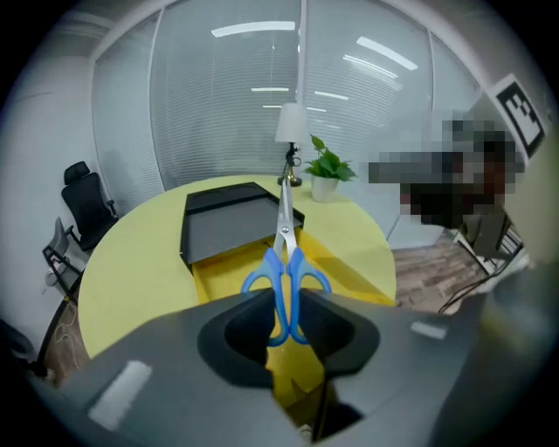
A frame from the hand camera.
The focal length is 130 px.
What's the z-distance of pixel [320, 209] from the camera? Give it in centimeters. 43.2 centimeters
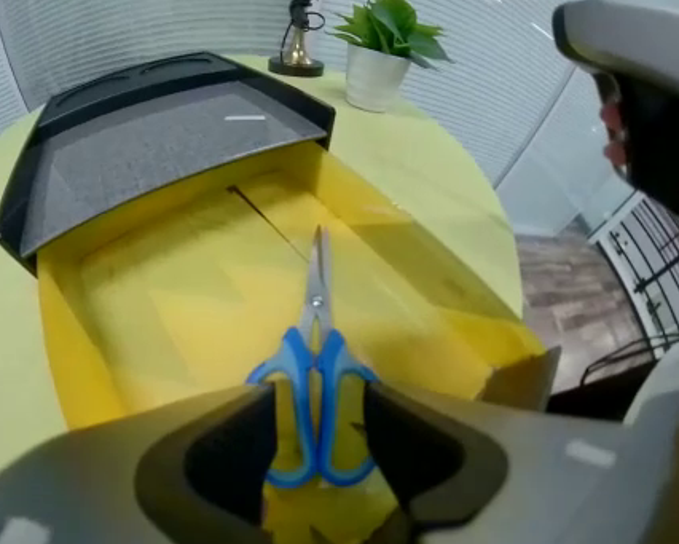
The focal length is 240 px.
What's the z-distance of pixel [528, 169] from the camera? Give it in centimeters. 112.7 centimeters
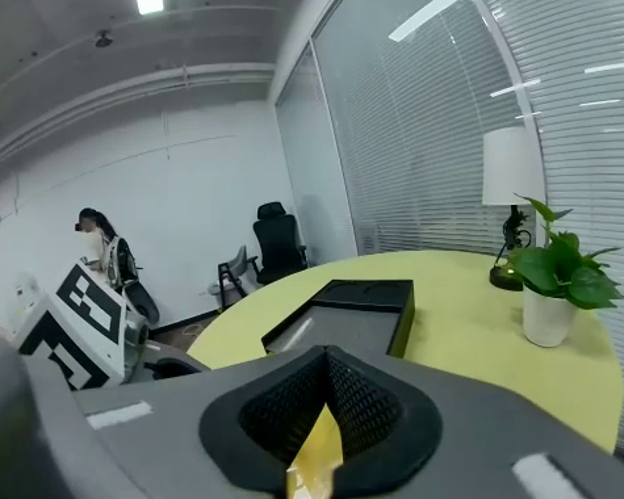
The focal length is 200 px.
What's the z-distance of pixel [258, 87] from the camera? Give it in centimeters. 218.8 centimeters
